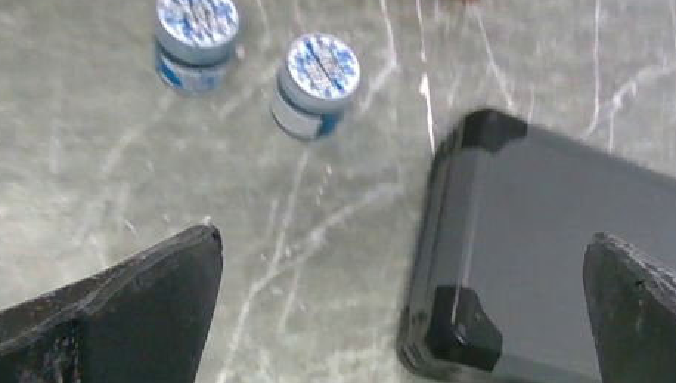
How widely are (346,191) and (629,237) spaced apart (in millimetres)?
240

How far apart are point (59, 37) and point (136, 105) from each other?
0.277ft

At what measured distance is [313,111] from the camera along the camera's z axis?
52.1 centimetres

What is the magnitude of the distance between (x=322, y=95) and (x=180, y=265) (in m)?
0.386

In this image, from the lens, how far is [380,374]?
50.6 cm

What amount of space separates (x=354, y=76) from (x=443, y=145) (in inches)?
3.94

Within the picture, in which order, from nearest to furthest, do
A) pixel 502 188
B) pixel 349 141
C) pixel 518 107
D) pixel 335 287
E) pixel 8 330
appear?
pixel 8 330, pixel 502 188, pixel 335 287, pixel 349 141, pixel 518 107

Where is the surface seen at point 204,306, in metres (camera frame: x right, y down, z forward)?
(-0.029, 0.025, 0.146)

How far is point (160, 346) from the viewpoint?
4.82 inches

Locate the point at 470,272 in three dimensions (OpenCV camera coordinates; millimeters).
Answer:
(95, 58, 448)

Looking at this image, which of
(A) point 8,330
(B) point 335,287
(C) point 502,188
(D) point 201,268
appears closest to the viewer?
(A) point 8,330

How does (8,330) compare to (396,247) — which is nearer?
(8,330)

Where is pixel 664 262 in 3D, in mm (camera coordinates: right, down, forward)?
(268, 59, 493)

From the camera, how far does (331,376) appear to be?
19.61 inches

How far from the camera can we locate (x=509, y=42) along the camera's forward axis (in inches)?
26.31

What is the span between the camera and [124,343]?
10.9cm

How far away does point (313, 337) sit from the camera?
50.6 centimetres

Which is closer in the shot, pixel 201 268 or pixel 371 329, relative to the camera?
pixel 201 268

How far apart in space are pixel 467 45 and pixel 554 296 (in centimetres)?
30.3

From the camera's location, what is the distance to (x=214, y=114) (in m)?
0.556

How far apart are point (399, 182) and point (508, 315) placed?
0.571 ft

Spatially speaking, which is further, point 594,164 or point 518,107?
point 518,107

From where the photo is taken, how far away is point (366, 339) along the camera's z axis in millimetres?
514
